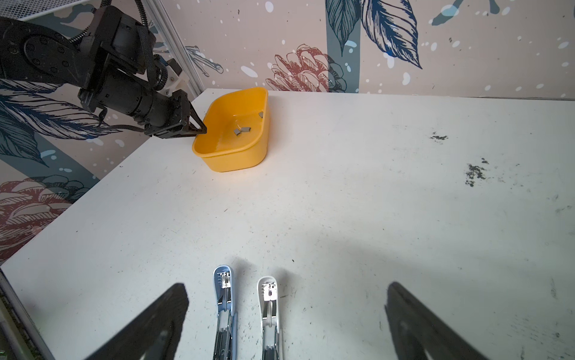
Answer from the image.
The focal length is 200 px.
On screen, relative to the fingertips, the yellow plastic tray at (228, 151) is higher.
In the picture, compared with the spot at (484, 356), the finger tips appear higher.
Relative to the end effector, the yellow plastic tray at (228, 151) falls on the left.
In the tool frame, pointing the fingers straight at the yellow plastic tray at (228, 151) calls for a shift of 112 millimetres to the left and 54 millimetres down.
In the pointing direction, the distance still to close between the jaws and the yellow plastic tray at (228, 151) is 324 millimetres.
